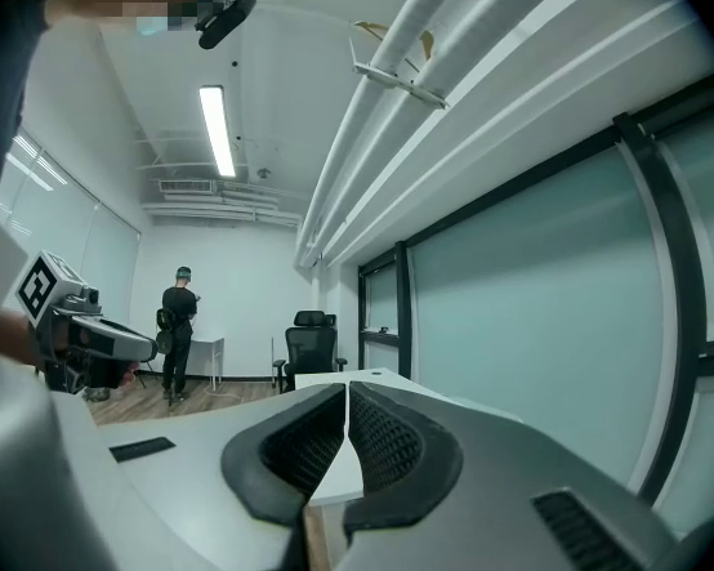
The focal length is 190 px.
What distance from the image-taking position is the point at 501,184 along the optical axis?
2.832 feet

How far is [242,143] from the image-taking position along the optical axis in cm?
202.8

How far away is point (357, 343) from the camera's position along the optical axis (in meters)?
2.464

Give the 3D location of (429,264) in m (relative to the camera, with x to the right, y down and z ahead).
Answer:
(0.584, -0.166, 1.506)

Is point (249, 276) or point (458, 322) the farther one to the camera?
point (249, 276)

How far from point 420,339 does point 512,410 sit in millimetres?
866

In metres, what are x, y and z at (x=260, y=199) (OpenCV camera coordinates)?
(-1.567, -1.423, 2.837)

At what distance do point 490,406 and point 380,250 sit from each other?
64.50 inches

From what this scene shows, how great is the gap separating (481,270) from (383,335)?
1195 mm

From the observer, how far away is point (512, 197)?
0.862 m

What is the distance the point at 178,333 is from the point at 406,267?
2.686 m

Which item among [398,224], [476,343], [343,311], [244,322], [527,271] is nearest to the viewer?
[527,271]

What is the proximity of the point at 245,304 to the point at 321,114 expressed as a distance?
296.3cm

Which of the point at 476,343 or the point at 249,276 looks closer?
the point at 476,343

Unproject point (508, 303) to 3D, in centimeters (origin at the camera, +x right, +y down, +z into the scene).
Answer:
(81.5, 9.6, 89.8)

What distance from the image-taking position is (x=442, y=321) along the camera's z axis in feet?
4.415

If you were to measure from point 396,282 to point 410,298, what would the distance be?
0.303 metres

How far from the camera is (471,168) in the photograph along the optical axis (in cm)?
77.4

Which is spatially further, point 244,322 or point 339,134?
point 244,322

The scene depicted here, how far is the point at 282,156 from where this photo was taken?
2.365 m

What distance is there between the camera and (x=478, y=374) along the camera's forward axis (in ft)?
3.344

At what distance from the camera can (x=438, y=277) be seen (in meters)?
1.411

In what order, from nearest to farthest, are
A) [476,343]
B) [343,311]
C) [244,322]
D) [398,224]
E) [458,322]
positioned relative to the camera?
[476,343] < [458,322] < [398,224] < [343,311] < [244,322]
